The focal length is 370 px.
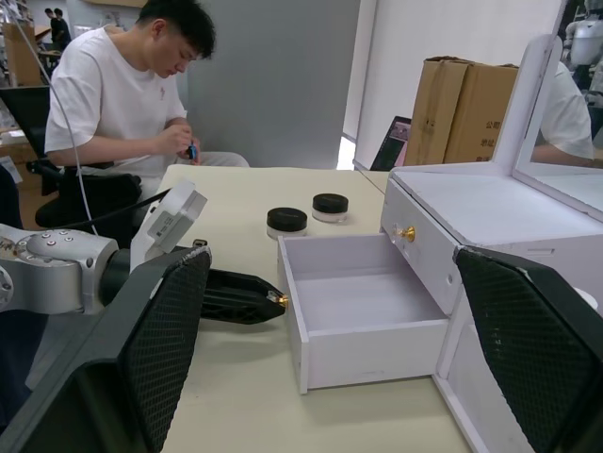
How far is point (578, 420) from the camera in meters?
0.062

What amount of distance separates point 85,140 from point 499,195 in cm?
105.6

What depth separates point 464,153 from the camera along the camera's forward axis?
25.23 inches

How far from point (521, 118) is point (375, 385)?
28.9 cm

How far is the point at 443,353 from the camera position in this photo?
0.264 m

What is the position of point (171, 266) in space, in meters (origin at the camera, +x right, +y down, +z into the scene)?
(-0.028, 0.010, 0.078)

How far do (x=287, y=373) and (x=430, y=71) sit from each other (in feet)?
2.044

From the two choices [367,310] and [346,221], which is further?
[346,221]

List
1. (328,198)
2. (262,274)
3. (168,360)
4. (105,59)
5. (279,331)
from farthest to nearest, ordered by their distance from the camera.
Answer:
(105,59) > (328,198) > (262,274) > (279,331) > (168,360)

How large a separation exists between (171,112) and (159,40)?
32.0cm

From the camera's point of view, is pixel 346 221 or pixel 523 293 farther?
pixel 346 221

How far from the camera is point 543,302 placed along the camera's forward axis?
0.070 meters

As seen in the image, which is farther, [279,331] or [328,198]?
[328,198]

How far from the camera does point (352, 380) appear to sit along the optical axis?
270mm

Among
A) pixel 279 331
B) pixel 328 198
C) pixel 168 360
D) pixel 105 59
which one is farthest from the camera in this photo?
pixel 105 59

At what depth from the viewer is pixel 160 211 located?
0.268 m

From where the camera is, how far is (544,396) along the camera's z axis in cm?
6.9

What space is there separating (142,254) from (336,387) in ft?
0.572

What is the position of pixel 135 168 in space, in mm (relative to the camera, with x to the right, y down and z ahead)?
(-538, -166, 1163)

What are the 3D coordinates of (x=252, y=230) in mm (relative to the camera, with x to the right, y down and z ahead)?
(-70, 13, 496)

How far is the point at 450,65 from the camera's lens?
626mm

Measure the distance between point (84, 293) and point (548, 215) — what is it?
1.168 ft

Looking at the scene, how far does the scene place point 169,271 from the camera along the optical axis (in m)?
0.076
